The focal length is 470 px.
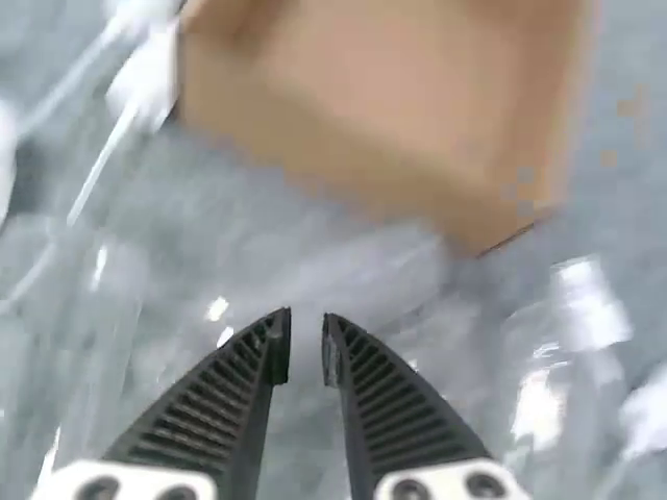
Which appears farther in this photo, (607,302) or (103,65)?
(607,302)

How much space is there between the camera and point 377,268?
0.684ft

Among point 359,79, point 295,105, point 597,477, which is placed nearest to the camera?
point 295,105

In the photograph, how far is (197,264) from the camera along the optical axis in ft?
0.617

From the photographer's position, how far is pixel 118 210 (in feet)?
0.609

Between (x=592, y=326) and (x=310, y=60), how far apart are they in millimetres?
190

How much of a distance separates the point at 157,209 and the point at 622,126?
261mm

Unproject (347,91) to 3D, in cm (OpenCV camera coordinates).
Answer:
(0.2, -8.0, 23.6)

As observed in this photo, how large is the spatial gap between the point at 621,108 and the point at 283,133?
22.0cm

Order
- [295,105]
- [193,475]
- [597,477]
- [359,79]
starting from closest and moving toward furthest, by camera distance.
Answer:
1. [193,475]
2. [295,105]
3. [597,477]
4. [359,79]

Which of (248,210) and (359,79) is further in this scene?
(359,79)

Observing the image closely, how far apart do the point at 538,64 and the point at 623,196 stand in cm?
8.7

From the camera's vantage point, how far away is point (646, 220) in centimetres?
25.9

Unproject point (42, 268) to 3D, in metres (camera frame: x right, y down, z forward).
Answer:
(-0.110, 0.006, 0.172)

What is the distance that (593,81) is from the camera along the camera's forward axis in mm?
291

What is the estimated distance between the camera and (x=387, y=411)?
3.66 inches

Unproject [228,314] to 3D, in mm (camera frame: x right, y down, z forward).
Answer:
(-45, 25, 185)

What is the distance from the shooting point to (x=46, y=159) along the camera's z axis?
7.23 inches

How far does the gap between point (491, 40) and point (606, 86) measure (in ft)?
0.265

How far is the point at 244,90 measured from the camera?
178mm

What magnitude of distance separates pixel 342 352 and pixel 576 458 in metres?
0.155

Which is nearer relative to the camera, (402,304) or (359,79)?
(402,304)

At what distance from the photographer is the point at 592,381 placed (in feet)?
0.719
